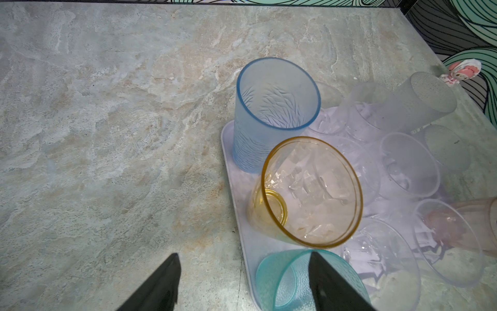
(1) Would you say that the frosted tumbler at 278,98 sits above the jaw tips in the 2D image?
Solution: yes
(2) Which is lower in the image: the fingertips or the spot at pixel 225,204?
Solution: the fingertips
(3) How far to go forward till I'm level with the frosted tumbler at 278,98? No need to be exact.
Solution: 0.16m
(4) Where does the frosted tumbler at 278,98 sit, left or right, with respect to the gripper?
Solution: right
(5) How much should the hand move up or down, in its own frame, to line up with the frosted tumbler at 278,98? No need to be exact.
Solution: up by 0.05m
